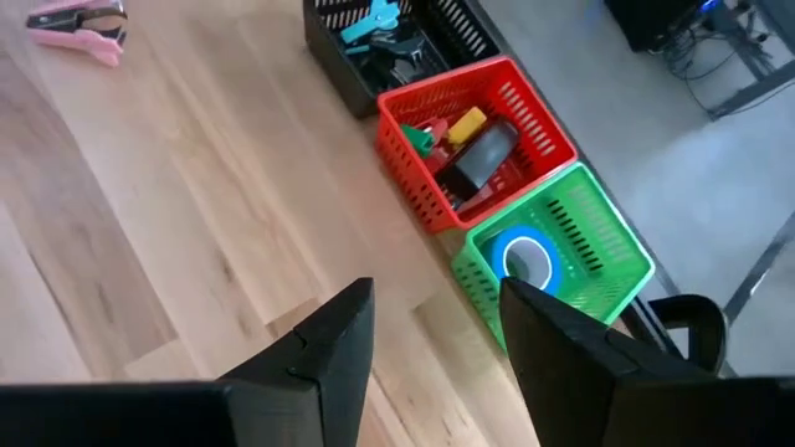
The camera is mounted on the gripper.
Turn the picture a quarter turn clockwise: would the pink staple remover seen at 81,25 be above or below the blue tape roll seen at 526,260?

Above

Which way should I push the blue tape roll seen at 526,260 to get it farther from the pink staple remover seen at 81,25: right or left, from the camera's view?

Right

